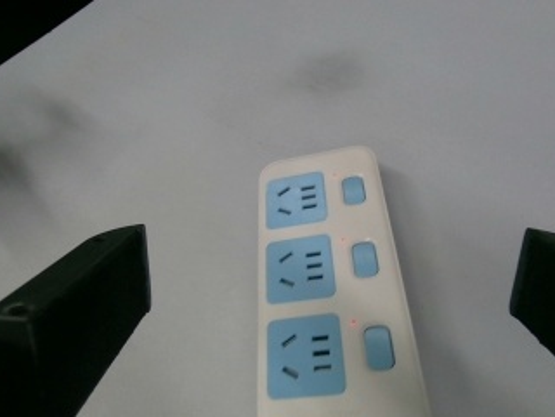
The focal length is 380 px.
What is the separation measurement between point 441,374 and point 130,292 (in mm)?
150

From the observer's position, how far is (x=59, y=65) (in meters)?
0.460

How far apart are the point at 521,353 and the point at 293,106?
0.714 ft

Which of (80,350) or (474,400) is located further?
(474,400)

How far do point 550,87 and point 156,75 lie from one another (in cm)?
33.4

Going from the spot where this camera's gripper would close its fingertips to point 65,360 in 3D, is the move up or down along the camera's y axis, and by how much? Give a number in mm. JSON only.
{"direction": "down", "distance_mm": 20}

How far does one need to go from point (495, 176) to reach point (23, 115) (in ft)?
1.510

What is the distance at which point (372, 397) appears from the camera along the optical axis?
0.150 meters

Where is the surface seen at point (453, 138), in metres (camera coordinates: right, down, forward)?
(0.113, -0.045, 0.237)

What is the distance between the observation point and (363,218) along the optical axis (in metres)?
0.193

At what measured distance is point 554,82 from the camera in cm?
23.4

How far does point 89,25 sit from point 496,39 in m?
0.478

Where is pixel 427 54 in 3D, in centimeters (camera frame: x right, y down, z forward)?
(11.4, -11.7, 28.1)

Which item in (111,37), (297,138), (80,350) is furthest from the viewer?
(111,37)

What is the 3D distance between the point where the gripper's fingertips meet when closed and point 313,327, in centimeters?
7.6

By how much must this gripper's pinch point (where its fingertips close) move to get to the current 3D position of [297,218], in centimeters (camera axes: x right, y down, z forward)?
(-0.2, -0.1, 9.3)

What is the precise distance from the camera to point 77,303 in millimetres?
69

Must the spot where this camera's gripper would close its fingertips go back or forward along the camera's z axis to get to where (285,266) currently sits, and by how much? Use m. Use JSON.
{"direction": "forward", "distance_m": 0.079}

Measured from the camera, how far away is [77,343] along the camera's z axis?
69 millimetres

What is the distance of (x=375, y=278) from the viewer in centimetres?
17.5

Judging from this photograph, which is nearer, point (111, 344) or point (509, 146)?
point (111, 344)

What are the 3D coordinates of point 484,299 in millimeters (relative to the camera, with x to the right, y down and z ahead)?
(103, 45, 183)

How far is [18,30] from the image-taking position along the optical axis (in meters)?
0.575

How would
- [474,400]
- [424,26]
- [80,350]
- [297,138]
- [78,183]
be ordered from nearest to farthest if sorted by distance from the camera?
[80,350] < [474,400] < [297,138] < [424,26] < [78,183]

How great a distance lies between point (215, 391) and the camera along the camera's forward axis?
19.9cm

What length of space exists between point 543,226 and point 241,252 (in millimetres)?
169

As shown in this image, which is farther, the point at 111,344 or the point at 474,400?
the point at 474,400
